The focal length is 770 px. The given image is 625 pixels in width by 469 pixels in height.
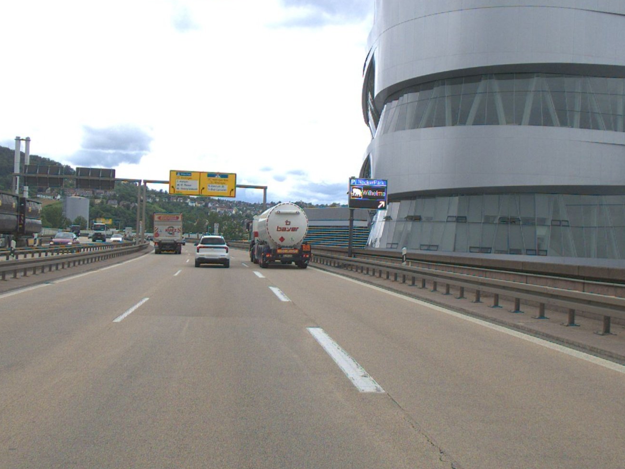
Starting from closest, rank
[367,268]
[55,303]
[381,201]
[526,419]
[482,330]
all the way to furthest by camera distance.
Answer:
1. [526,419]
2. [482,330]
3. [55,303]
4. [367,268]
5. [381,201]

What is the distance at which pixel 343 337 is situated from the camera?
40.7 ft

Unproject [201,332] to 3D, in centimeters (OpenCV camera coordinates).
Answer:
(-184, 153, 1263)

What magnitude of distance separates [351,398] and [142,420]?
2.14 m

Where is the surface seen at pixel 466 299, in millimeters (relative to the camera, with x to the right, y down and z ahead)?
(3866, 1571, 19750)

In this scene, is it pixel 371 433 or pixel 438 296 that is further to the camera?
pixel 438 296

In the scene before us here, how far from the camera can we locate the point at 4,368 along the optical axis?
872 cm

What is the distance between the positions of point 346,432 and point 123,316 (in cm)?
943

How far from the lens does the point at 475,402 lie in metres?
7.55

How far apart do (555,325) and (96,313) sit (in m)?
8.77

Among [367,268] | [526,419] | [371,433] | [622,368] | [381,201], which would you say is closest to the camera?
[371,433]

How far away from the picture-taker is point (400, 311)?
17.1 metres

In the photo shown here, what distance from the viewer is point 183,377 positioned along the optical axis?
849cm

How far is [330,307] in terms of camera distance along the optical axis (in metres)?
17.7

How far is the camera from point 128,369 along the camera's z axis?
890 centimetres

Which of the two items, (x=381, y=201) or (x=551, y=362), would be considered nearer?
(x=551, y=362)

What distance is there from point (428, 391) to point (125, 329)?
6.31 metres

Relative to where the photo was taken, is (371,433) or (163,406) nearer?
(371,433)

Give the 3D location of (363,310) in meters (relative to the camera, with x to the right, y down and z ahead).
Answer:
(1.12, 1.61, 17.13)

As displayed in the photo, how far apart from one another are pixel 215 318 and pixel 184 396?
738 cm

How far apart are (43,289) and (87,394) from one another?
15.1m

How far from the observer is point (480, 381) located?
8.73 m

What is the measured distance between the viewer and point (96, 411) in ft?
22.2
